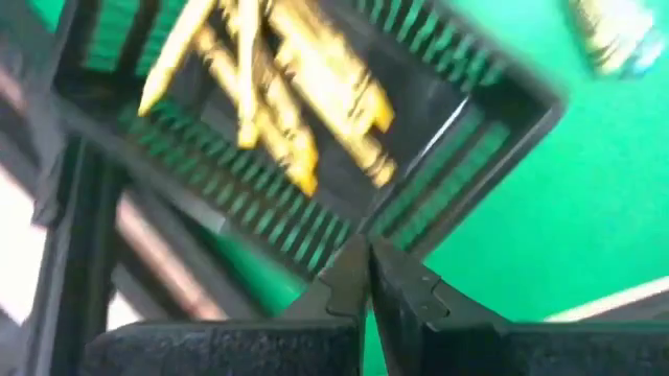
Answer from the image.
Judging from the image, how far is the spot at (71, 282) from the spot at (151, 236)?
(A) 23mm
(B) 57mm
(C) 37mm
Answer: (B)
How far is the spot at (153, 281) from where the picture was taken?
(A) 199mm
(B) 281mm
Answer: (A)
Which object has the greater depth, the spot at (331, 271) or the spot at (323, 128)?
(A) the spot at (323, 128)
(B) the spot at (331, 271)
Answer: (A)
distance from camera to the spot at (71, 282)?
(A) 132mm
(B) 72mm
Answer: (A)
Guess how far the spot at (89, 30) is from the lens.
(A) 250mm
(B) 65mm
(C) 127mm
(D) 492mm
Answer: (C)
